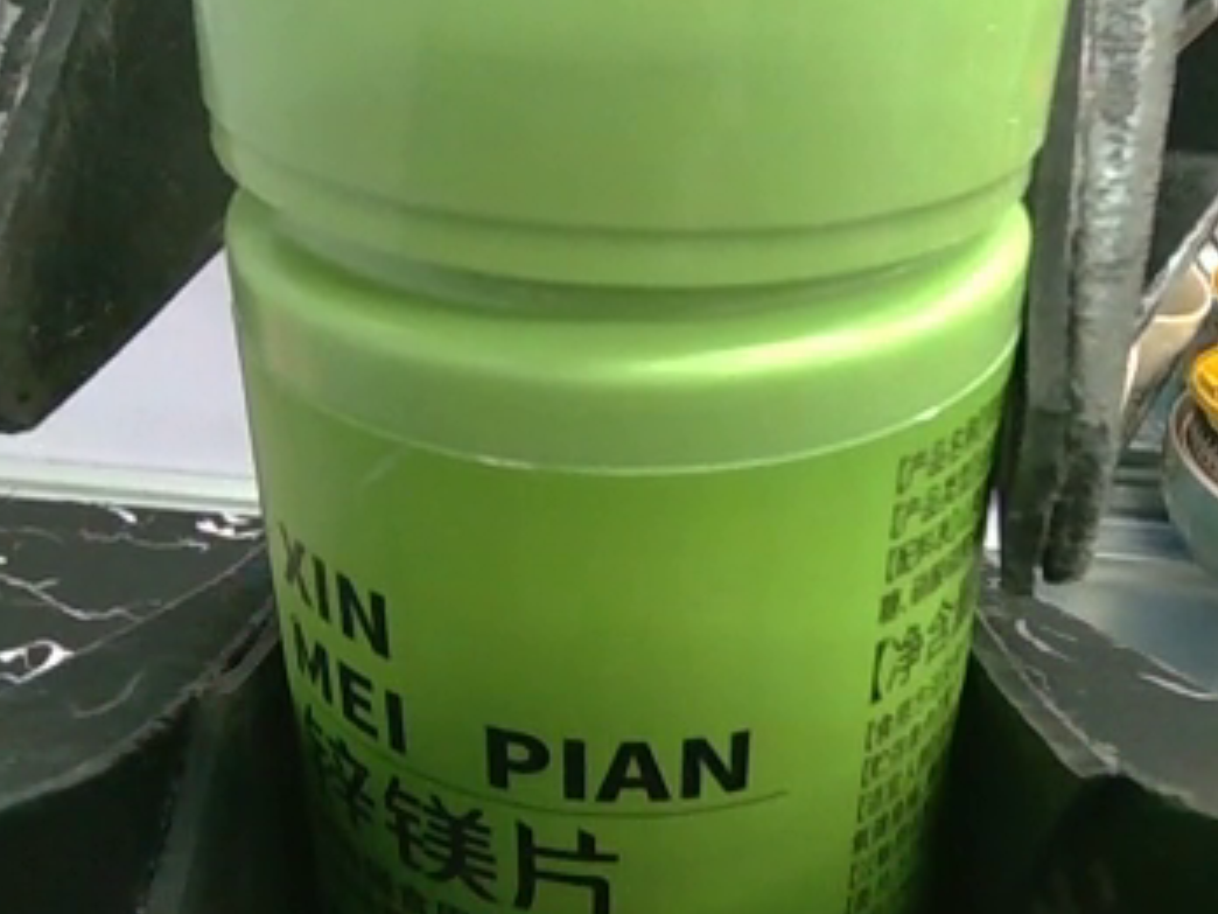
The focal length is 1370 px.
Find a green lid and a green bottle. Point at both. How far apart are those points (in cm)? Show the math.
Green lid: at (554, 22), depth ≈ 6.4 cm
Green bottle: at (624, 85), depth ≈ 6.5 cm
Offset in the image plane ≈ 0.4 cm
Depth offset = 6.5 - 6.4 = 0.1 cm
Total distance = sqrt(offset in the image plane^2 + depth offset^2) = sqrt(0.4^2 + 0.1^2) = 0.4 cm
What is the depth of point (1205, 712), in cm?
8.8
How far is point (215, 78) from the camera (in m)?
0.078
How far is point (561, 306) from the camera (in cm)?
7.1
